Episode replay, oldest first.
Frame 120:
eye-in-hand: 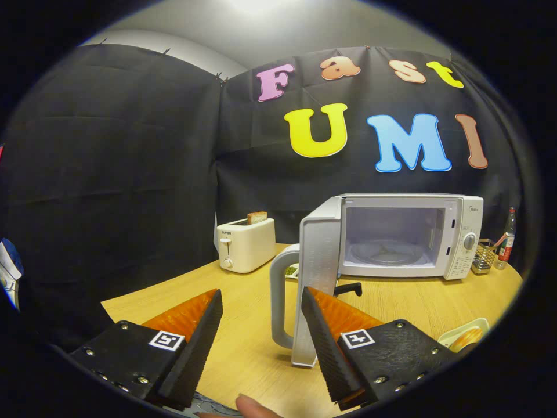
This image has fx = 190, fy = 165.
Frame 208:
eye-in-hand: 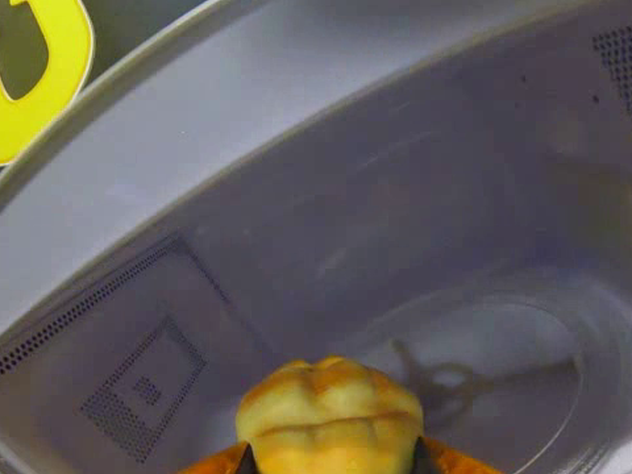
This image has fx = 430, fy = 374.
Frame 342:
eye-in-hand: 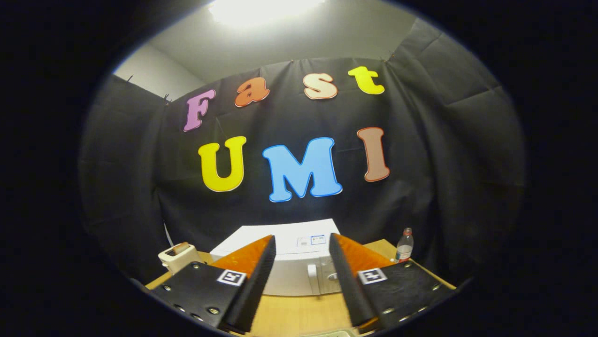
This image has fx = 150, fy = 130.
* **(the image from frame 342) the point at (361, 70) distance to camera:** 73.8 cm
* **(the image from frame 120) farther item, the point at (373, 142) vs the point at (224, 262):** The point at (373, 142)
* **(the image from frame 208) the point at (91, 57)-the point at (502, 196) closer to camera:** The point at (502, 196)
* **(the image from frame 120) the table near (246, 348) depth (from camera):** 22.4 cm
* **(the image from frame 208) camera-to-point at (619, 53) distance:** 11.0 cm
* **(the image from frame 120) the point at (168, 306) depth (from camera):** 33.9 cm
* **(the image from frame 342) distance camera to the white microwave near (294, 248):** 36.3 cm
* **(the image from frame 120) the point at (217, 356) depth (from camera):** 19.8 cm
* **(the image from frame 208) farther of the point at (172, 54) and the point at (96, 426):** The point at (96, 426)
